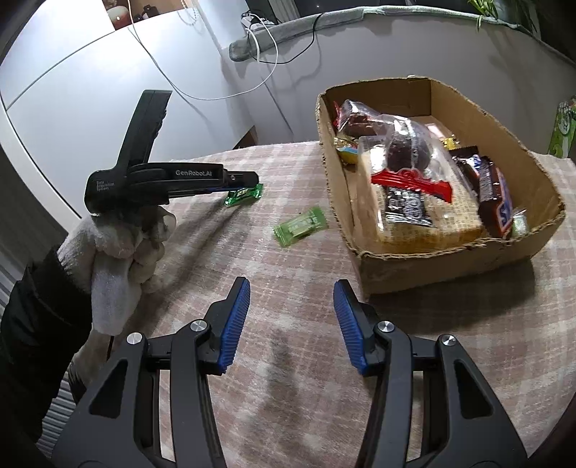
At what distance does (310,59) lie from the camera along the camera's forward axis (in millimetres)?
488

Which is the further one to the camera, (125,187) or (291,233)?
(291,233)

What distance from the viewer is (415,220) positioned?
104mm

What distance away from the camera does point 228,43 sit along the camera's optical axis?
0.522 metres

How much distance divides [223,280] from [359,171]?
0.495ft

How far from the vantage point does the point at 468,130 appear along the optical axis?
166 mm

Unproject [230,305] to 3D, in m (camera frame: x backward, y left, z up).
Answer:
(-0.089, 0.025, -0.033)

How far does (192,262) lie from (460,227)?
0.774 ft

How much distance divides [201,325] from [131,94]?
0.526 m

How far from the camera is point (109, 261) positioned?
138 millimetres

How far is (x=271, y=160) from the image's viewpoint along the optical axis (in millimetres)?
288

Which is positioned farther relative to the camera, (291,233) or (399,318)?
(291,233)

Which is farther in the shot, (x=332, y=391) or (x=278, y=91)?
(x=278, y=91)

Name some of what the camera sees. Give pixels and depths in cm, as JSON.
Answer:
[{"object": "cardboard box", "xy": [402, 264], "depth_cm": 8.8}]

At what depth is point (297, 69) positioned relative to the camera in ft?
1.733

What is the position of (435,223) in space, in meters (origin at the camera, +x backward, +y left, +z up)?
(-0.107, -0.083, 0.002)

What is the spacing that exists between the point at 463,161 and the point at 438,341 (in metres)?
0.173

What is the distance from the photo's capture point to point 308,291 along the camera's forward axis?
15.8 cm
